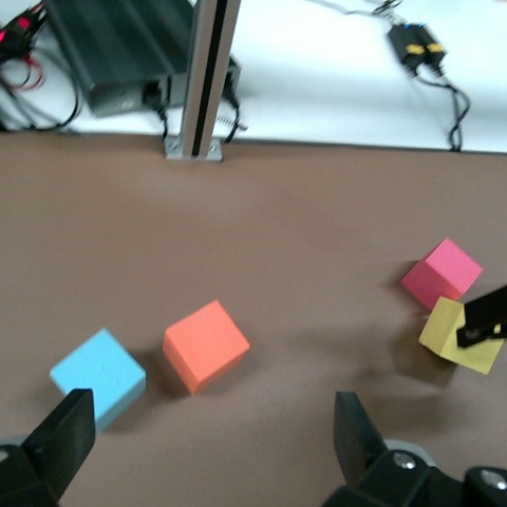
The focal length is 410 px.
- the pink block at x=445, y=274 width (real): 8.3 centimeters
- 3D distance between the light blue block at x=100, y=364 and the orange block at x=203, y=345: 9.5 centimeters
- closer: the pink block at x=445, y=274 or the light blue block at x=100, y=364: the light blue block
